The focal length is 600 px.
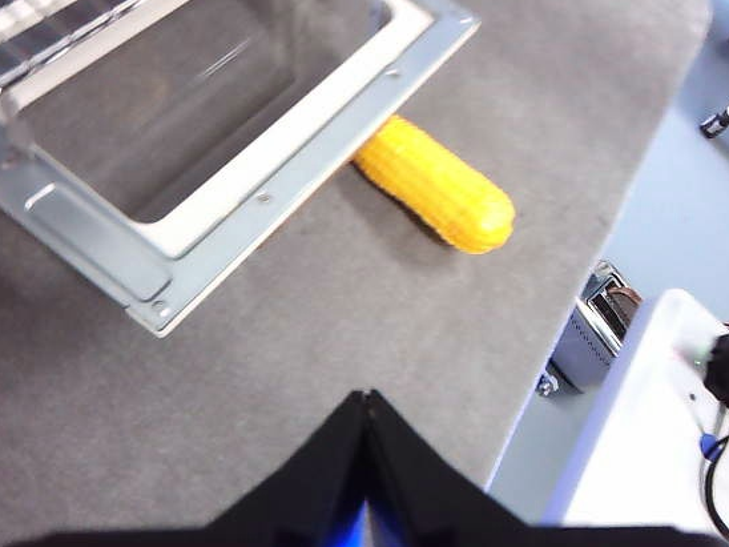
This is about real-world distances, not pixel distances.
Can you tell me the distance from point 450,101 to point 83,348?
305 millimetres

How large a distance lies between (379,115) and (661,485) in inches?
12.51

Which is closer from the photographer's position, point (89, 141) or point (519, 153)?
point (89, 141)

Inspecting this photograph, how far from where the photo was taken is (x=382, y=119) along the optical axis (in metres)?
0.339

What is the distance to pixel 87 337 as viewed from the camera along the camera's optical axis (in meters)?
0.308

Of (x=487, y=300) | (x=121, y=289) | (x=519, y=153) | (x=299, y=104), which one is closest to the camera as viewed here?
(x=121, y=289)

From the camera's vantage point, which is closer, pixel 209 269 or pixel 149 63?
pixel 209 269

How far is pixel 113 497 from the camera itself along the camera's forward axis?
0.952ft

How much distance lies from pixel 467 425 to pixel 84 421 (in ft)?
0.720

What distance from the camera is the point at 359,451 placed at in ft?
0.349

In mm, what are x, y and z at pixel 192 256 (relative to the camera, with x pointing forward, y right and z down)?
(275, -78, -8)

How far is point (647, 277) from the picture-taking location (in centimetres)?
152.1

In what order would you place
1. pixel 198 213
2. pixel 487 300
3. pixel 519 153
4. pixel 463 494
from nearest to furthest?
1. pixel 463 494
2. pixel 198 213
3. pixel 487 300
4. pixel 519 153

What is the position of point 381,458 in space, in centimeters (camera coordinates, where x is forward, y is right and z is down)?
(9.7, 0.3, 3.0)

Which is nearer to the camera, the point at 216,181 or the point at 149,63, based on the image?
the point at 216,181

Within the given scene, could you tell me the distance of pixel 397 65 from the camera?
0.358m

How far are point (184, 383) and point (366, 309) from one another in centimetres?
11.7

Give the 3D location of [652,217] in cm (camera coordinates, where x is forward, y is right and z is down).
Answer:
(160.3, 75.8, -14.7)

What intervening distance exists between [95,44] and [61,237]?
0.115m

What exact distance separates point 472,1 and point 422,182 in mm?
209

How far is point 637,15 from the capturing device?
1.913 feet

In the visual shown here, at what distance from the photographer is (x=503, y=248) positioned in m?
0.433

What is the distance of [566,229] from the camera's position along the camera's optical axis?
0.463m
